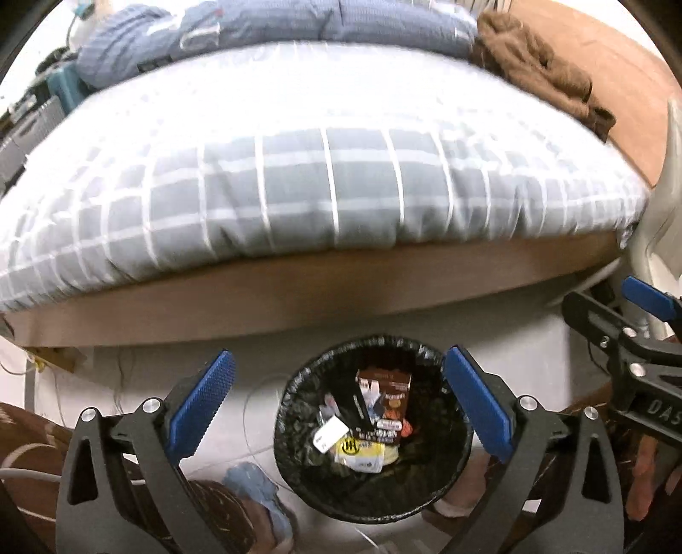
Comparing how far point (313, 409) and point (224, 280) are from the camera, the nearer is point (224, 280).
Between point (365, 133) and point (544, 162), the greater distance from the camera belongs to point (544, 162).
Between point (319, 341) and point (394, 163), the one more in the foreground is point (394, 163).
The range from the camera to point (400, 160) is 181 mm.
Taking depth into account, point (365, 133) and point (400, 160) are 36 mm apart.
